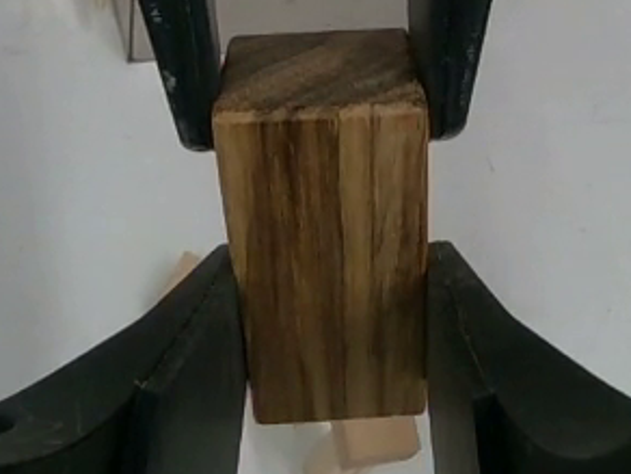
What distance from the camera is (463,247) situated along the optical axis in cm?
48.1

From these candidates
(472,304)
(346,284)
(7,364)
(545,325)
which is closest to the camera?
(472,304)

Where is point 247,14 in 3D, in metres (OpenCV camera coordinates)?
(-0.042, -0.140, 0.528)

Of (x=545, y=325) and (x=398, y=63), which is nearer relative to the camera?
(x=398, y=63)

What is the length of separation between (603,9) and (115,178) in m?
0.37

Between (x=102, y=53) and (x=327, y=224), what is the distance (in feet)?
1.31

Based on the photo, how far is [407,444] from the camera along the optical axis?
332 millimetres

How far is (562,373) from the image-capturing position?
0.09m

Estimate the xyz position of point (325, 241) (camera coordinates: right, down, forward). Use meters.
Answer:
(0.002, 0.000, 0.130)

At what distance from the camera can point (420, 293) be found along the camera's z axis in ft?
0.45

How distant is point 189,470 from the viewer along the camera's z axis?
10.0 centimetres

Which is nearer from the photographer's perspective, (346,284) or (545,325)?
(346,284)

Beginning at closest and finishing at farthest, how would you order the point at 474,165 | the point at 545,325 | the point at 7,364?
the point at 7,364
the point at 545,325
the point at 474,165

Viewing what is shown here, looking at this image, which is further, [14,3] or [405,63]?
[14,3]

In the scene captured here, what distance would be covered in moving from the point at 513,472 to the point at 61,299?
1.256 ft

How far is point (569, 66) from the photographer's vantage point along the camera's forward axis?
1.858 ft

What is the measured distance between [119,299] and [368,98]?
326mm

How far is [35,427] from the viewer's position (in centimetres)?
7.7

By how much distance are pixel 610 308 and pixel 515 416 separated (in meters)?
0.43

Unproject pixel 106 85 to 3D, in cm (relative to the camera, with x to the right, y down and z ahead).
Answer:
(-11.7, -8.6, 48.3)

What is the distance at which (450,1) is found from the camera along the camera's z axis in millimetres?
113

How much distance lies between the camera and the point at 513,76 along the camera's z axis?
551 millimetres

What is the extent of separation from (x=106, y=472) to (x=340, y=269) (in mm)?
67
